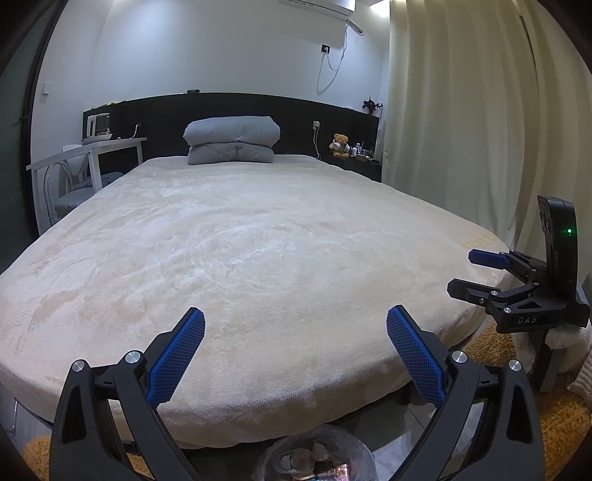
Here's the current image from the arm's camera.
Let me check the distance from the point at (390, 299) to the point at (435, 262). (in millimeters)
About 186 millimeters.

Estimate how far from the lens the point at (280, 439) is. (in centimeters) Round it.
That's 36 centimeters.

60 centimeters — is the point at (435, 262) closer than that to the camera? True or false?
true

